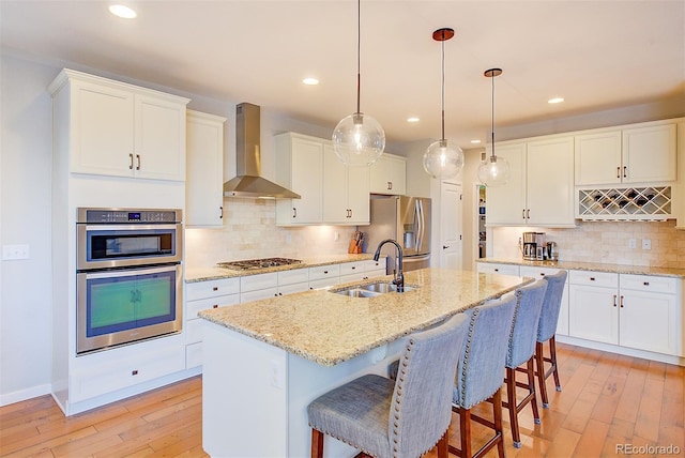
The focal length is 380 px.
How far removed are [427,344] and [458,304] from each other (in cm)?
95

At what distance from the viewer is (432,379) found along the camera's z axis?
1472 mm

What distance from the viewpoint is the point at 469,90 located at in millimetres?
3688

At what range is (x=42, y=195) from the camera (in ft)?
9.78

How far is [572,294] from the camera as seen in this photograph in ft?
13.7

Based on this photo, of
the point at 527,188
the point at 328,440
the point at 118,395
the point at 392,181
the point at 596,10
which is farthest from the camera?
the point at 392,181

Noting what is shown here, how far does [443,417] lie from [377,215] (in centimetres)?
394

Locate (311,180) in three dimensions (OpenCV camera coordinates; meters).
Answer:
(-0.37, -0.59, 4.62)

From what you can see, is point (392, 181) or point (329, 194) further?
point (392, 181)

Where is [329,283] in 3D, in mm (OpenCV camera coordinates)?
(-158, 637, 4484)

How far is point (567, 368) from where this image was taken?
3.55 m

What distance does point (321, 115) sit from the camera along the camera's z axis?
460cm

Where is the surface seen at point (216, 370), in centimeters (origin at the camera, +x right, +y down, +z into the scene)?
(-66, 74, 199)

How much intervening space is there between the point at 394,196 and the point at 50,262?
4.02 meters

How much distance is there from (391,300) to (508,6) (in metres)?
1.89

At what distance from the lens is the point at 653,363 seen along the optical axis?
3.69m

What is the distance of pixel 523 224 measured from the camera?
4.77m

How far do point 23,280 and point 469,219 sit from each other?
6127mm

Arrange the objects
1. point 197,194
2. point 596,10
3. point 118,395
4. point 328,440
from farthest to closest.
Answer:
point 197,194, point 118,395, point 596,10, point 328,440

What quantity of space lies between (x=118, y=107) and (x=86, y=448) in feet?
7.60

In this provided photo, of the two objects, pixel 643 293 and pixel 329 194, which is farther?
pixel 329 194

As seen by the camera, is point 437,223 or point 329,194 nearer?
point 329,194

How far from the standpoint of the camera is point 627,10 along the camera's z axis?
2.29 meters
